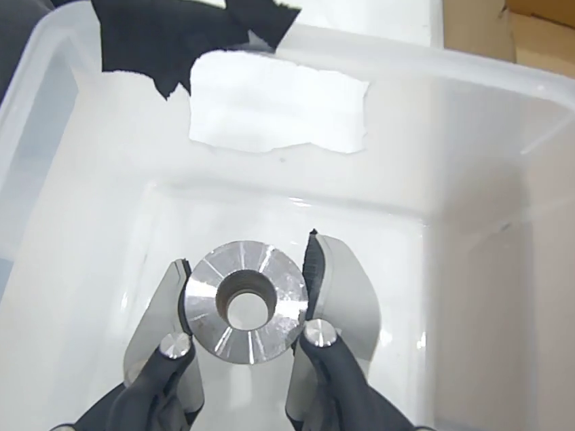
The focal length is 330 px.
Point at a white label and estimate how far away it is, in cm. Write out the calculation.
Position in the image: (275, 115)
Endpoints: (191, 98), (363, 110)
Size in pixels = √((363 − 191)² + (110 − 98)²) = 172 px
Real size ≈ 7.0 cm
Distance from the camera = focal length × real size / size in pixels = 330 × 7.0 / 172 = 13.4 cm
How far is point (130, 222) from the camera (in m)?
0.188
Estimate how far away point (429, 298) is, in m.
0.181
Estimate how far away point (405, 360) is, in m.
0.175
